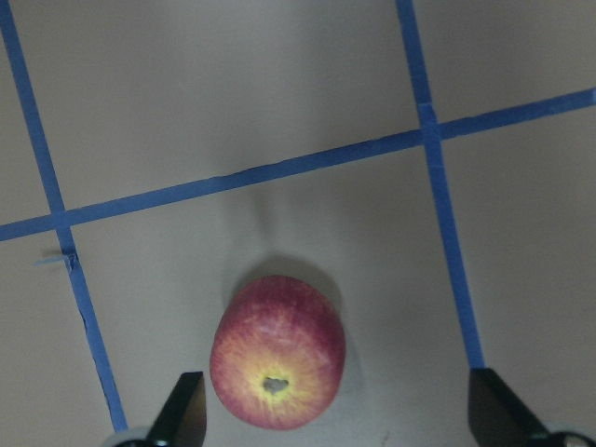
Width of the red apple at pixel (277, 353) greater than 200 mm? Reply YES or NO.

NO.

